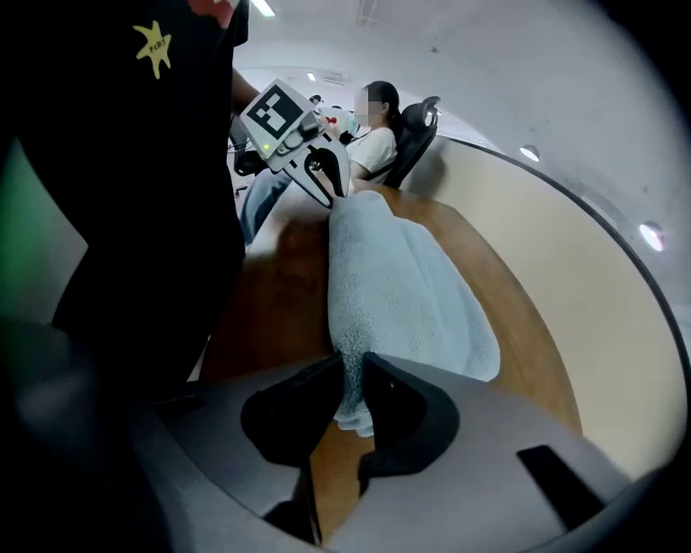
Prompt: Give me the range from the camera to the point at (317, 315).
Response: 15.1 cm

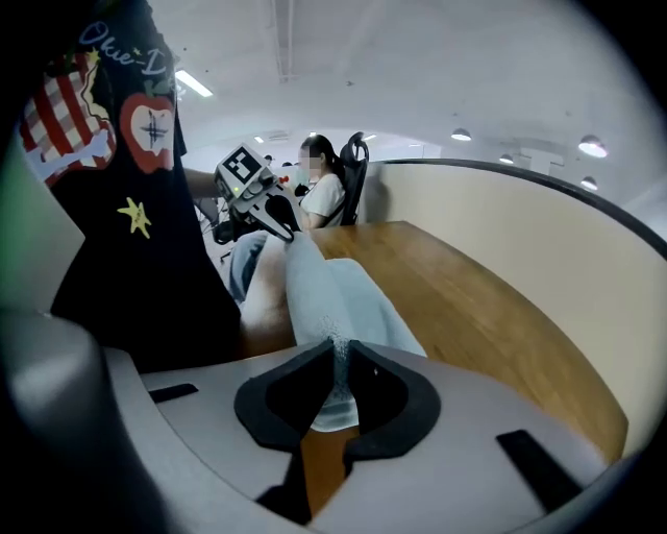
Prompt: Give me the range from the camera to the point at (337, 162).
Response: 83.9 cm

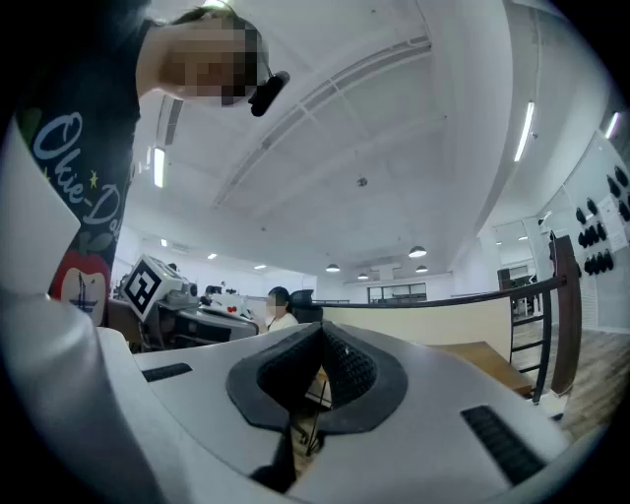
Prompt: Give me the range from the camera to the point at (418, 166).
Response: 241.6 cm

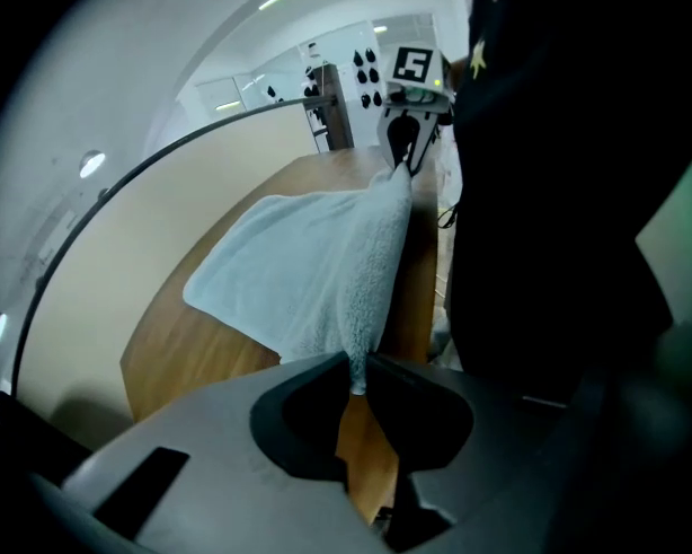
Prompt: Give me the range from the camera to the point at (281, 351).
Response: 16.3 cm

